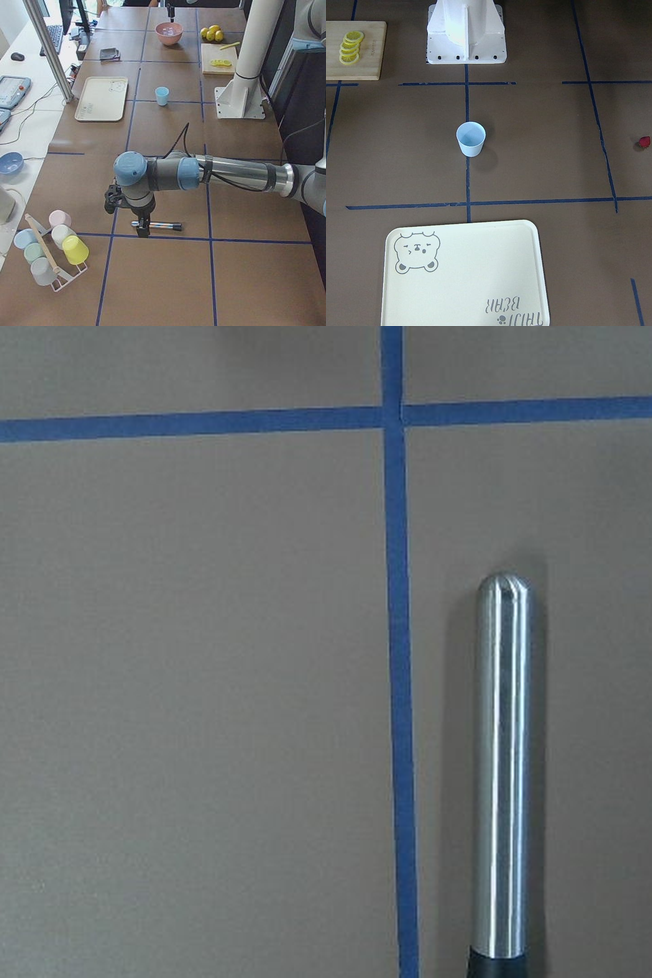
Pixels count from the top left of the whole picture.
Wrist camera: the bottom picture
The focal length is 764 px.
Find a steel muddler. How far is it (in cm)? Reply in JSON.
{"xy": [501, 774], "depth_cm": 34.8}
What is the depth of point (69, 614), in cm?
35.9
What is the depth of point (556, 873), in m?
0.37
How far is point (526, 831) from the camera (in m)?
0.35
